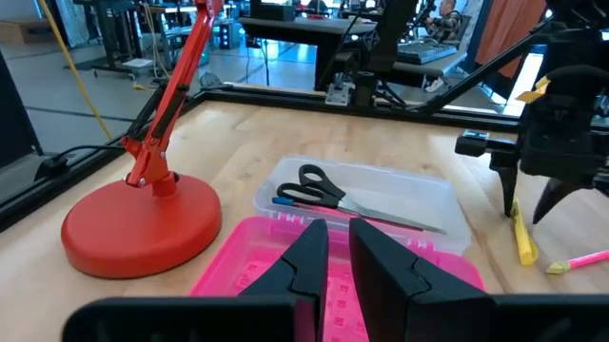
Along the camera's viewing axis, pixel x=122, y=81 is 371.2 centimeters out.
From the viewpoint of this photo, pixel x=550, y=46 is 30.1 centimeters away.
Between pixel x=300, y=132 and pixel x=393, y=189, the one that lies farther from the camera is pixel x=300, y=132.
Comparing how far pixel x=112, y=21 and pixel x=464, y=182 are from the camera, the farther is pixel x=112, y=21.
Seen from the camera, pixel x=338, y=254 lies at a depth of 29.6 centimeters.
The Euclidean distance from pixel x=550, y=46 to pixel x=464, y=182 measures 21.0 centimeters.
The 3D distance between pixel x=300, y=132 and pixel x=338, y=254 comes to 32.7 centimeters.
